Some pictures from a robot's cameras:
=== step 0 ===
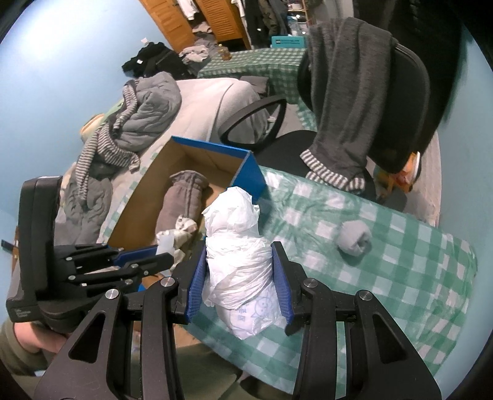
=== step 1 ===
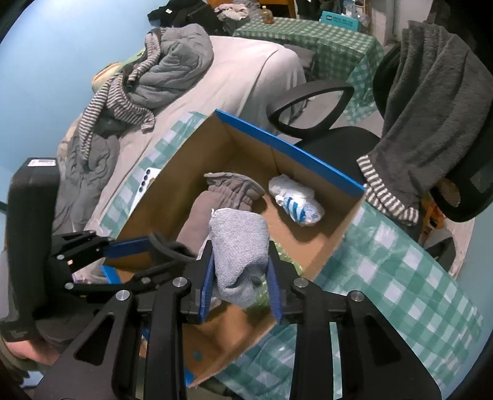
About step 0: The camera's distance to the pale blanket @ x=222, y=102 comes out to 103.2 centimeters.
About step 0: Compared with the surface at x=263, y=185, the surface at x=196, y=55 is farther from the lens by 117.6 centimeters.
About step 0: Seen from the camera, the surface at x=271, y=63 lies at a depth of 122.0 centimeters.
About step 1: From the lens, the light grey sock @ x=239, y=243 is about 10.5 centimeters away.
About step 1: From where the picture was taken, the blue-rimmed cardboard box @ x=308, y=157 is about 18.6 centimeters away.
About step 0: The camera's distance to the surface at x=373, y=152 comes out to 45.6 centimeters.
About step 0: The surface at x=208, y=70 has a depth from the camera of 153.8 centimeters.
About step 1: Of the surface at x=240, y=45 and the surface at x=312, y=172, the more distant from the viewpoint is the surface at x=240, y=45.
